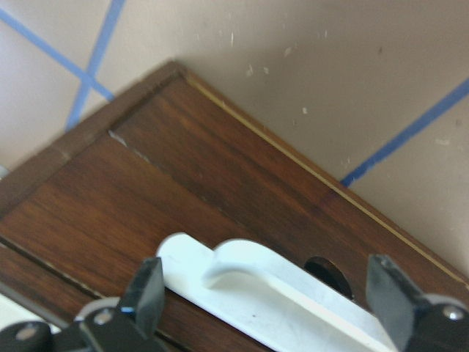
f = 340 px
What's the range from the camera to the white bar handle at (249, 276)? No need to be exact.
I'd estimate 0.15m.
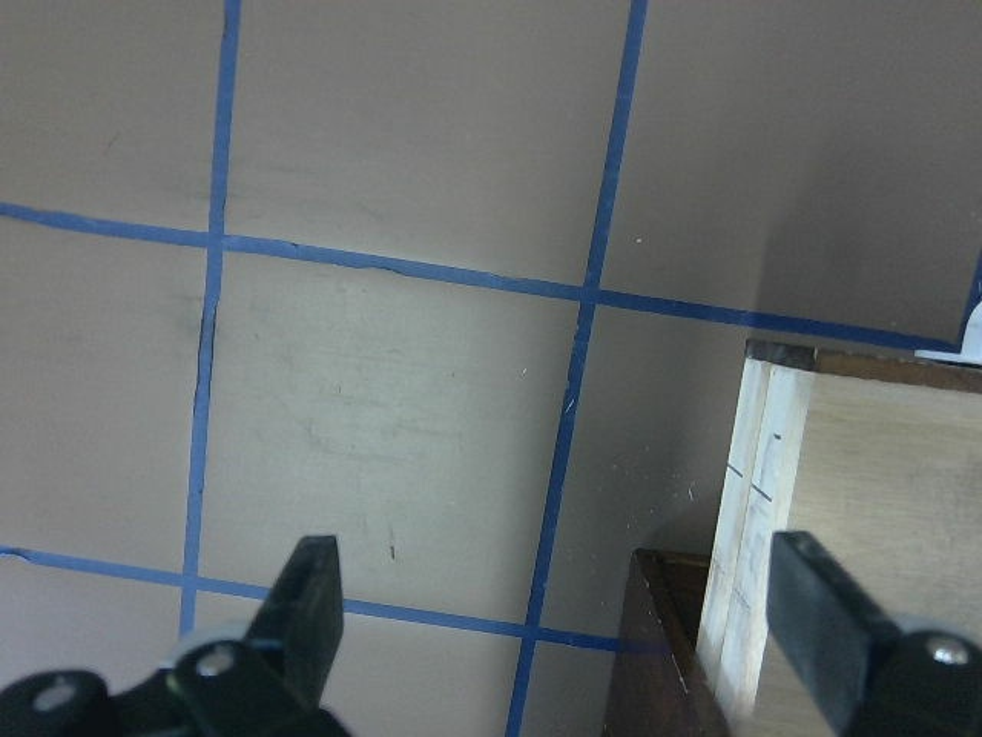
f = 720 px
What's the range from the camera to the drawer at (861, 507)? No need to be exact.
I'd estimate 0.32m.
